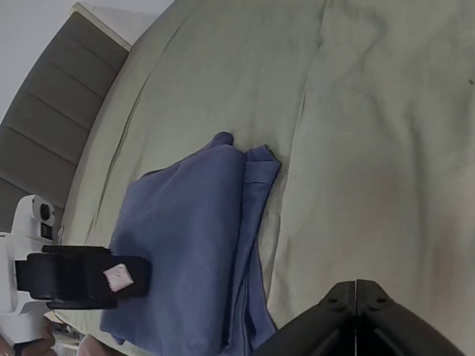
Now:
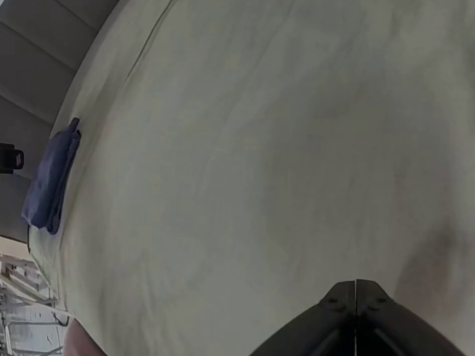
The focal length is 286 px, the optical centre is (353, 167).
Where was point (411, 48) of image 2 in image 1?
[229, 107]
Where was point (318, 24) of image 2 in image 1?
[197, 105]
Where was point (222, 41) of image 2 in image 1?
[158, 126]
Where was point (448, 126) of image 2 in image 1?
[235, 144]
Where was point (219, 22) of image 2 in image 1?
[158, 114]
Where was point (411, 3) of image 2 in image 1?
[235, 78]
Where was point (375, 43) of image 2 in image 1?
[216, 110]
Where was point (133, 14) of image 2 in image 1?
[113, 112]
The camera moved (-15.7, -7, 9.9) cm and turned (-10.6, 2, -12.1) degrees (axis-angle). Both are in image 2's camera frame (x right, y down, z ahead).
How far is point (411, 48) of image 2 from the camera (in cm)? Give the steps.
Match in image 1: (229, 107)
Lens distortion: too large to triangulate
Estimated depth ≈ 16.4 cm
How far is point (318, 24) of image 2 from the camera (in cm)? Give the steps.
Match in image 1: (197, 105)
Lens distortion: too large to triangulate
Estimated depth ≈ 19.8 cm
